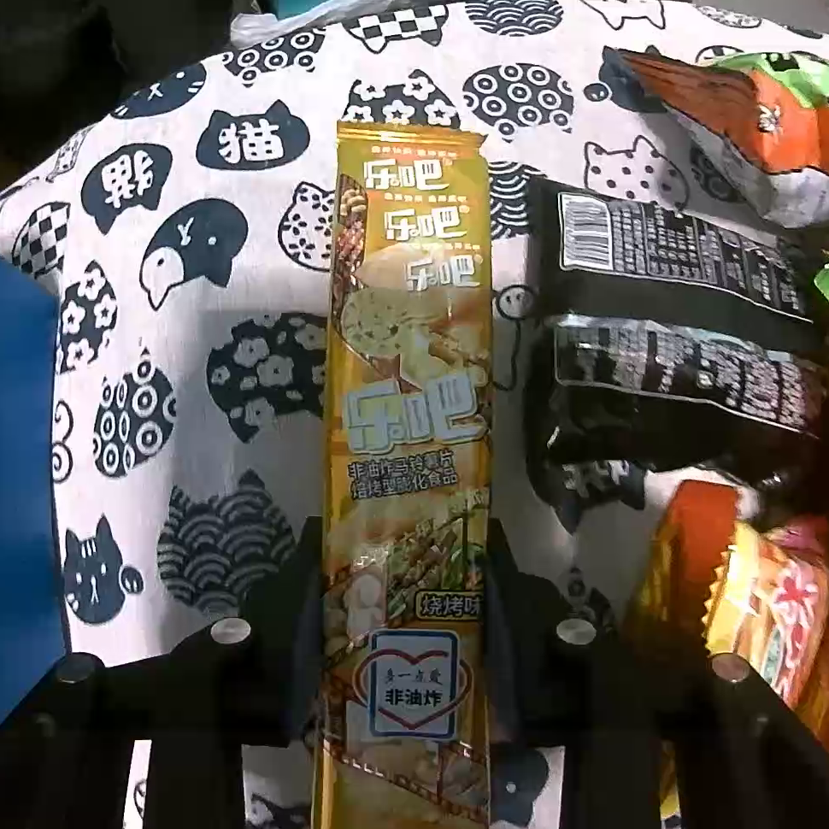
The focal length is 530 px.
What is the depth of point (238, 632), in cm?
7.6
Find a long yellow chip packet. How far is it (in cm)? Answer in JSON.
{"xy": [399, 806], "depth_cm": 7.9}
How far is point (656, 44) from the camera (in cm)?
16.3
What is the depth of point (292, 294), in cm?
14.8
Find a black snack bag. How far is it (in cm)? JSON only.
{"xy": [613, 258], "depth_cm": 12.9}
